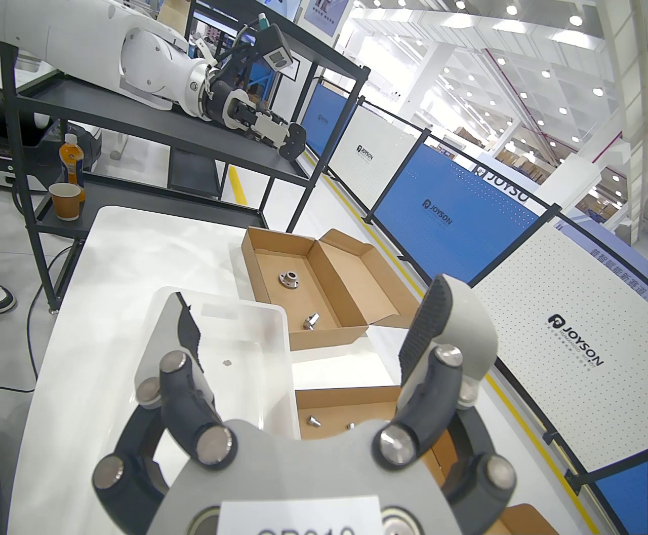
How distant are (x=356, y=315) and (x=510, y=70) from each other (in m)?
5.39

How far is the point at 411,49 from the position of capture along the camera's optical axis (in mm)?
4195

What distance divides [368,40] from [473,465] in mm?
5879

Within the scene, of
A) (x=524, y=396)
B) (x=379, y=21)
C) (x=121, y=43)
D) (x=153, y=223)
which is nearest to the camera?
(x=121, y=43)

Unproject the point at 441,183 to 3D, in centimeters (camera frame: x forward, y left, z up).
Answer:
(201.1, -105.0, 67.6)

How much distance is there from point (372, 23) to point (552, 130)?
12.293 feet

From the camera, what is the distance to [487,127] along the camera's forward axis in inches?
176.09

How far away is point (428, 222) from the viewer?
2082 mm

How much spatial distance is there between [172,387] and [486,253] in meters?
2.10

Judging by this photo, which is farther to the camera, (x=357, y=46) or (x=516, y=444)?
(x=357, y=46)

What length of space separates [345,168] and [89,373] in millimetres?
3065

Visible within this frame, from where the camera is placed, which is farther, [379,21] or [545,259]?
[379,21]

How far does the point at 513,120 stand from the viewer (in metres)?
4.26

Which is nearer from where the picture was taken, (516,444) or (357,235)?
(516,444)

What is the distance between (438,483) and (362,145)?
299.1 cm

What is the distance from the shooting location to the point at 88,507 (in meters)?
0.21

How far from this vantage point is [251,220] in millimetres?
1004

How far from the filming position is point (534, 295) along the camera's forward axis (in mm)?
1556

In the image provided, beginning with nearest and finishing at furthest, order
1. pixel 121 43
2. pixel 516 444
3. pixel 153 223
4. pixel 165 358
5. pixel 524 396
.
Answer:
pixel 165 358
pixel 121 43
pixel 153 223
pixel 516 444
pixel 524 396

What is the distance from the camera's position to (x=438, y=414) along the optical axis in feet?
0.21

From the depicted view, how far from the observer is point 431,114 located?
4477 mm

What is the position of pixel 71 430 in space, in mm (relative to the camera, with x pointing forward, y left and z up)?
(248, 277, -188)

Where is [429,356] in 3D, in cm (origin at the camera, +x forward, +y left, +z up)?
(7.8, -3.6, -3.0)
